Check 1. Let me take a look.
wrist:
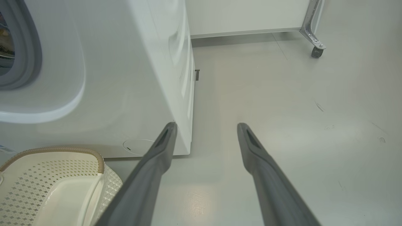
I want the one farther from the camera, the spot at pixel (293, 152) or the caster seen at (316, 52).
the caster seen at (316, 52)
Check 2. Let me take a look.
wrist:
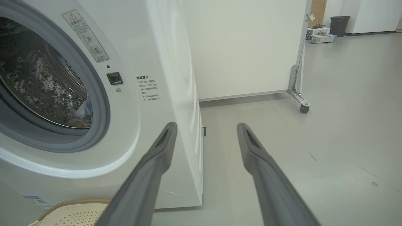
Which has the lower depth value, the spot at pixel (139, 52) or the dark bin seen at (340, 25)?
the spot at pixel (139, 52)
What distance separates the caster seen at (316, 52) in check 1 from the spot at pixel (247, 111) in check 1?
~0.474 m
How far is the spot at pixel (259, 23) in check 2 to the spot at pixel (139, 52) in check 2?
~0.718 m
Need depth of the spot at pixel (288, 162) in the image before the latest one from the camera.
~0.412 m
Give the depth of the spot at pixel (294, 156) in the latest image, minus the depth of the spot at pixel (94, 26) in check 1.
0.449 m
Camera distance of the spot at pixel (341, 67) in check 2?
~1.269 m
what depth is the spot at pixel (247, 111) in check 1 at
~0.533 m
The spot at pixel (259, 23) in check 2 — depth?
~0.728 m
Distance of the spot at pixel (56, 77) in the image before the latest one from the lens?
~0.233 m
